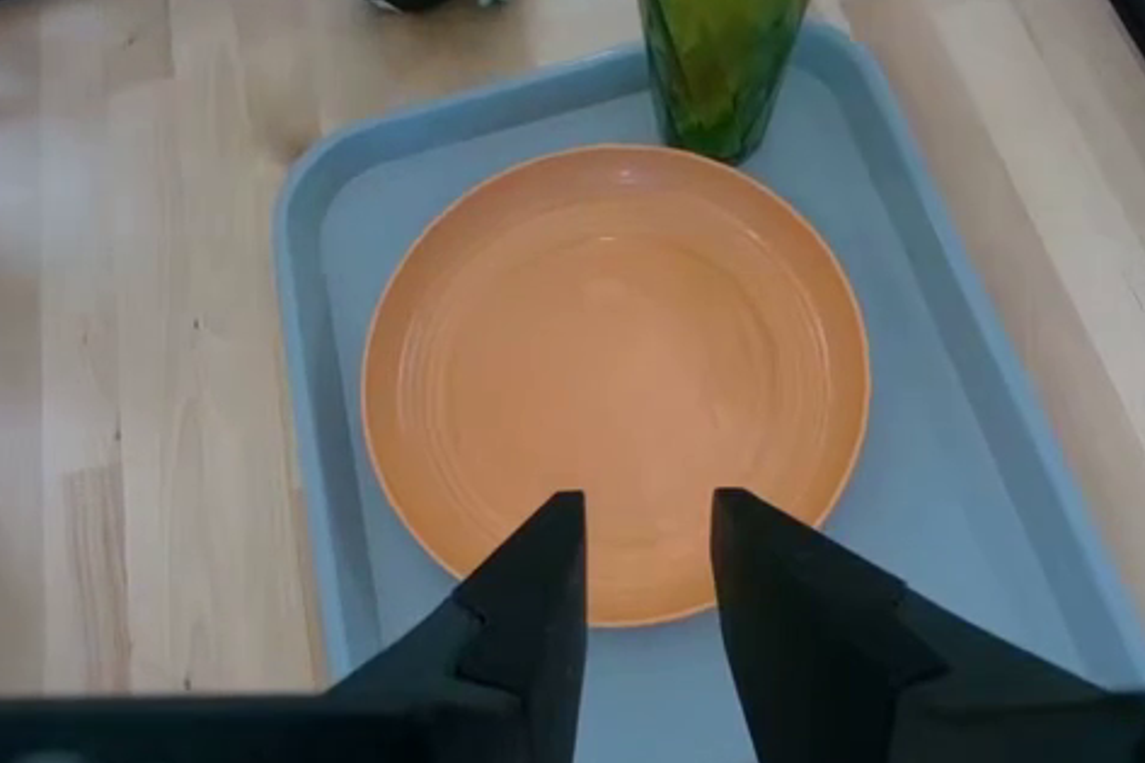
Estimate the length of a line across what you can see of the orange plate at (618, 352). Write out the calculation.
Physical span ≈ 24.7 cm
Edges: (384, 297), (853, 465)
Apparent span = √((853 - 384)² + (465 - 297)²) = 498 px
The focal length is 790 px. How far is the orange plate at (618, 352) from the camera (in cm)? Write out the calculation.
Depth = focal length · physical span / apparent span = 790 · 24.7 / 498 = 39.2 cm
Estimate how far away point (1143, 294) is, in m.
0.40
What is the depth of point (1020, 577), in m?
0.36
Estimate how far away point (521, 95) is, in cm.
46.4
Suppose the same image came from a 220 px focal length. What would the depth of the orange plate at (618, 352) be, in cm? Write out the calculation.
Depth = focal length · physical span / apparent span = 220 · 24.7 / 498 = 10.9 cm
